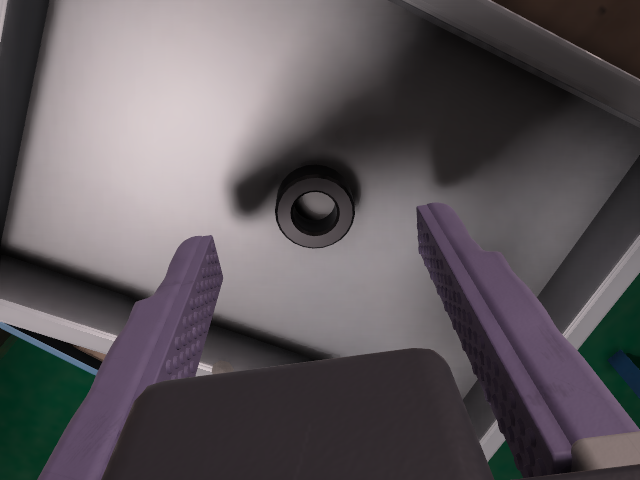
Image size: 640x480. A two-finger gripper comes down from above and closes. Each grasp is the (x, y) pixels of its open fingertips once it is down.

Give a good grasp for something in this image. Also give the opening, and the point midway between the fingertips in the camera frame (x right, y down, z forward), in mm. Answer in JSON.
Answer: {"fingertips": [[249, 205], [378, 198]], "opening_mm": 51, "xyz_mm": [-2, -15, 198]}

